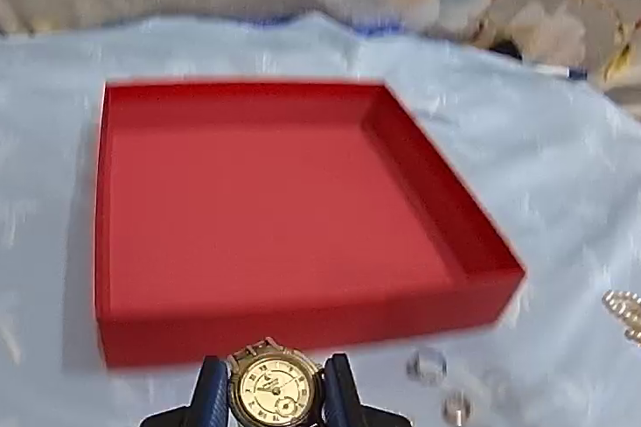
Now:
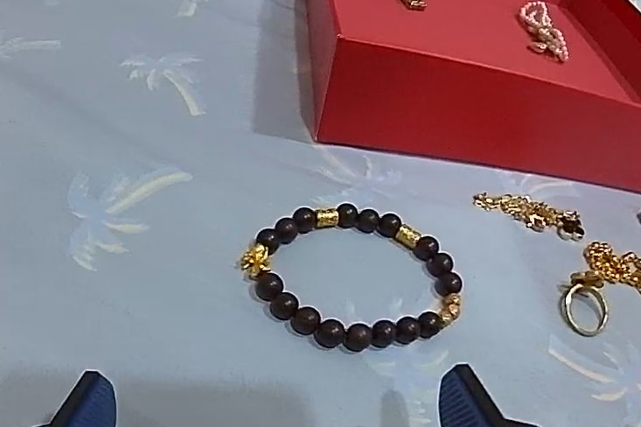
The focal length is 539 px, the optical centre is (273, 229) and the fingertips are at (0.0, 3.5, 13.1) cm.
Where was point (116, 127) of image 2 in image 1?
out of view
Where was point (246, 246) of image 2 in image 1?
out of view
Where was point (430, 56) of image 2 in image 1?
[186, 318]
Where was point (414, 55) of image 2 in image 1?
[171, 320]
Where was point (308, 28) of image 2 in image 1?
[98, 263]
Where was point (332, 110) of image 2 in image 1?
[112, 356]
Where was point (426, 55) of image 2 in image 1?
[182, 318]
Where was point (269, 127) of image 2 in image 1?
[75, 360]
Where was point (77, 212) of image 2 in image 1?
out of view
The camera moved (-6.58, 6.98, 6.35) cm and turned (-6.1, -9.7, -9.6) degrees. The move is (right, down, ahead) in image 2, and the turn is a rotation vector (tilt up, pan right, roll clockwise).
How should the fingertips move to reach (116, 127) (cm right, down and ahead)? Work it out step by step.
In image 1: out of view, so can't triangulate
Depth ~ 20.9 cm
Right of the camera ~ -6.3 cm
Down from the camera ~ -4.1 cm
Offset = (right, down, depth) - fingertips = (-6.3, -4.1, 20.9) - (0.0, 3.5, 13.1) = (-6.3, -7.6, 7.8) cm
Between the fingers? no
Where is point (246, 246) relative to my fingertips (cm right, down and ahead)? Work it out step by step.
In image 1: out of view, so can't triangulate
Depth ~ 17.6 cm
Right of the camera = (x - centre x) * depth / focal length = (246 - 273) * 17.6 / 539 = -0.9 cm
Down from the camera = (y - centre y) * depth / focal length = (246 - 229) * 17.6 / 539 = 0.6 cm
Offset = (right, down, depth) - fingertips = (-0.9, 0.6, 17.6) - (0.0, 3.5, 13.1) = (-0.9, -2.9, 4.5) cm
Between the fingers? no
